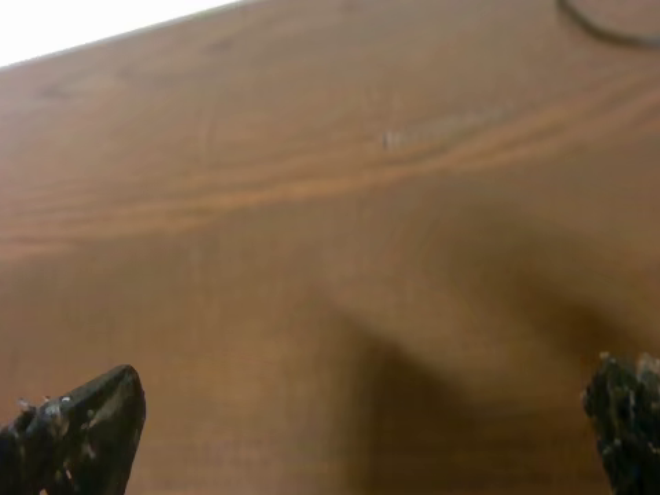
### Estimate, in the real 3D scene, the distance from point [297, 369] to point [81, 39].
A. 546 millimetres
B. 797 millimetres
A

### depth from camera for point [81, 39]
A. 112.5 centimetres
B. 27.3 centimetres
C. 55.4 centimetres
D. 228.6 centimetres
C

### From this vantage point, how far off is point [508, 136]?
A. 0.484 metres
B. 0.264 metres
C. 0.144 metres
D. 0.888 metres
B

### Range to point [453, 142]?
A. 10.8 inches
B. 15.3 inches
A

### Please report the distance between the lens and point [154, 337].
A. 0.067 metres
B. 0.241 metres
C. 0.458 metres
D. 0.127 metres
B

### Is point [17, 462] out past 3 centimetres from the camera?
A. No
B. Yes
B

